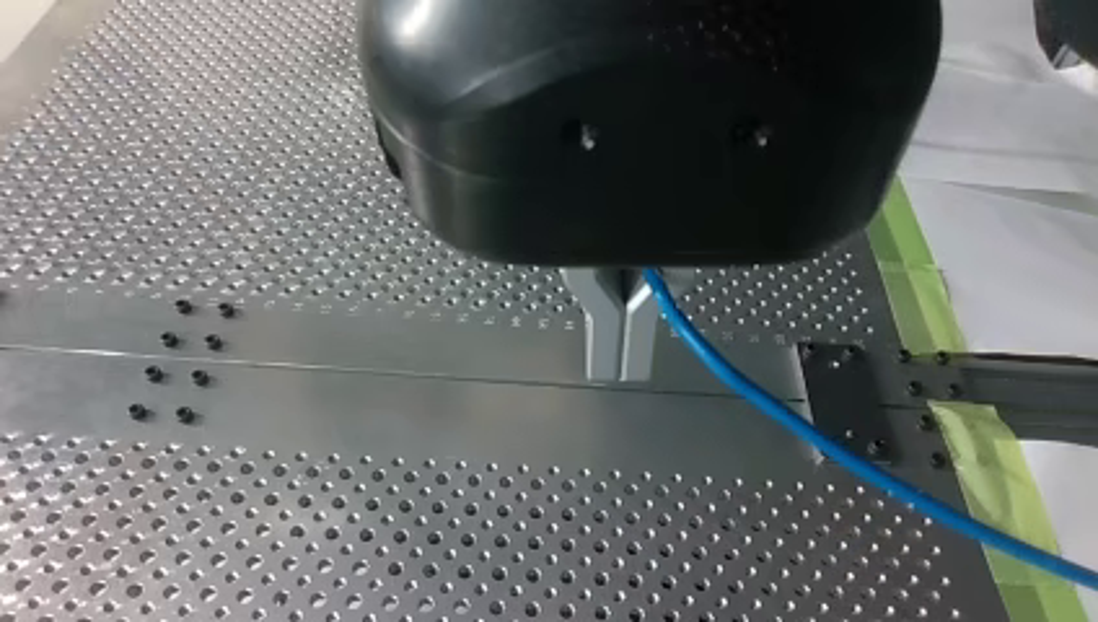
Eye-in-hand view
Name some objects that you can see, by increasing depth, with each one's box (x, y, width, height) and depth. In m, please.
green masking tape: [868, 181, 220, 441], 0.522 m
black metal bracket: [798, 342, 101, 122], 0.565 m

